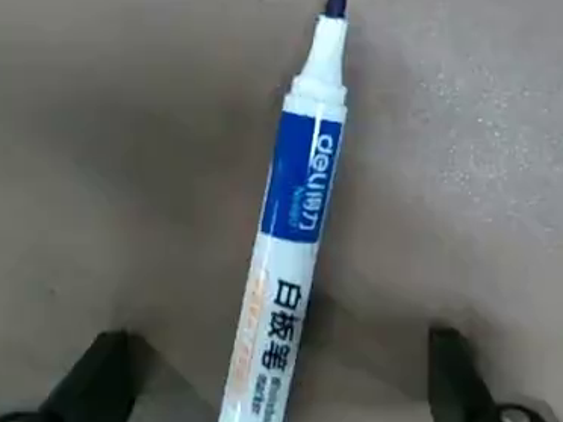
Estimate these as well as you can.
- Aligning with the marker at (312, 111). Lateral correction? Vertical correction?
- Right: 0.8 centimeters, then up: 6.3 centimeters.
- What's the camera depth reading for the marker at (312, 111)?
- 13.1 centimeters.
